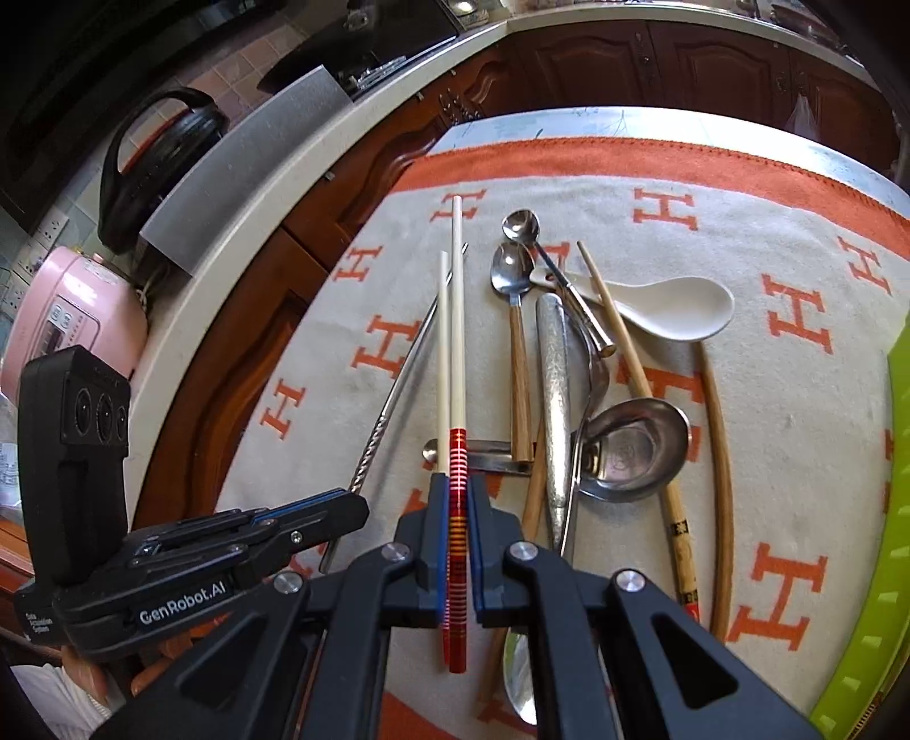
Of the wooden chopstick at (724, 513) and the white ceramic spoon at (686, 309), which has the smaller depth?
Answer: The wooden chopstick.
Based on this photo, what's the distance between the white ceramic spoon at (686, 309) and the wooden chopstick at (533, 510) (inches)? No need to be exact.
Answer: 5 in.
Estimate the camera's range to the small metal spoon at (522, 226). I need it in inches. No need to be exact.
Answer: 9 in.
